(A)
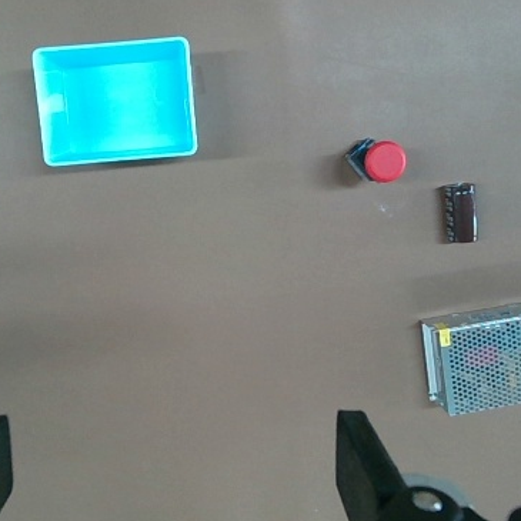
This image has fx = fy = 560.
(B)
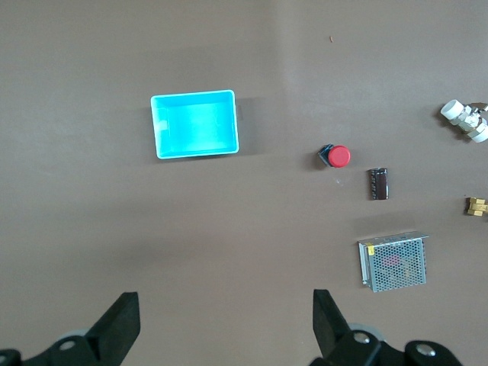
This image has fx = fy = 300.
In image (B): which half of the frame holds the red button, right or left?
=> Right
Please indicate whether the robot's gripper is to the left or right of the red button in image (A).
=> Left
